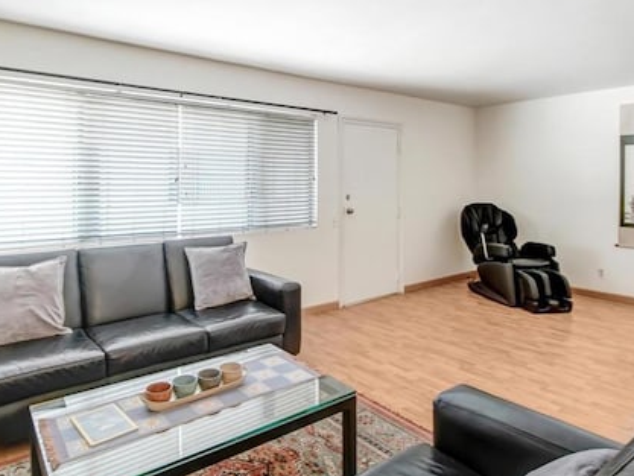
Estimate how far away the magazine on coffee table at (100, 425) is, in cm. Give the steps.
Opposite edges: (70, 417), (138, 427)
Real size ≈ 26.1 cm
Apparent size = √((138 − 70)² + (427 − 417)²) = 69 px
Focal length ≈ 450 px
Distance = focal length × real size ÷ apparent size = 450 × 26.1 ÷ 69 = 170.2 cm
